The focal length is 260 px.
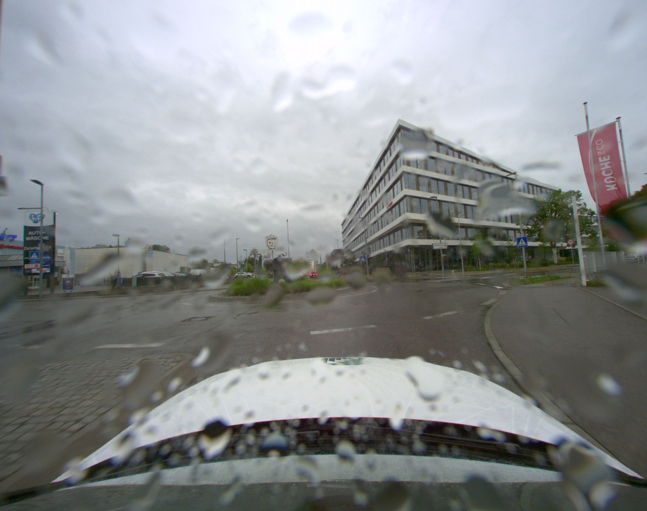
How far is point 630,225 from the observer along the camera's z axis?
49.3 ft

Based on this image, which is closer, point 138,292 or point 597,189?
point 597,189

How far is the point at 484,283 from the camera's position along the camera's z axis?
53.1ft

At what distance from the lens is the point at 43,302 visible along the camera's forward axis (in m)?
18.0

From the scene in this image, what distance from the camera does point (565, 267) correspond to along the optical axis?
17.5m

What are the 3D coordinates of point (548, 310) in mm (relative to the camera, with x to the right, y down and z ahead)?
(5551, 1334, 6143)

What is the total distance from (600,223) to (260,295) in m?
16.5

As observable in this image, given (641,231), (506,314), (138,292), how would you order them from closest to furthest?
(506,314) → (641,231) → (138,292)

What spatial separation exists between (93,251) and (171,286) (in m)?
30.1

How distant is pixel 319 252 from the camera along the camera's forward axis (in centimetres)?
1794

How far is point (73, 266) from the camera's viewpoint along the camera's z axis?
40822mm

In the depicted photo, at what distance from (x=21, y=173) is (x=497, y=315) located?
828cm

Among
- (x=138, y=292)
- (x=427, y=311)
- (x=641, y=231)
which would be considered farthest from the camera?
(x=138, y=292)

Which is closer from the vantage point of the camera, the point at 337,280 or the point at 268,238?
the point at 337,280

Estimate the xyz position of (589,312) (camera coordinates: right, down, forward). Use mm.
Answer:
(5959, 1250, 5519)

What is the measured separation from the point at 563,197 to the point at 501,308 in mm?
51388

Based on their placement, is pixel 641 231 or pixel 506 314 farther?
pixel 641 231

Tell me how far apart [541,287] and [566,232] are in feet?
155

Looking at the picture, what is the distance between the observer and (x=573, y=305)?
21.0 feet

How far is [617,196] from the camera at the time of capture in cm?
1256

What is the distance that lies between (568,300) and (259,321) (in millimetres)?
8846

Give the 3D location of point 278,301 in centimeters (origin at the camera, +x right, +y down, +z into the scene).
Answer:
(-220, 223, 1325)

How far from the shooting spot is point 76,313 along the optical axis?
41.4ft
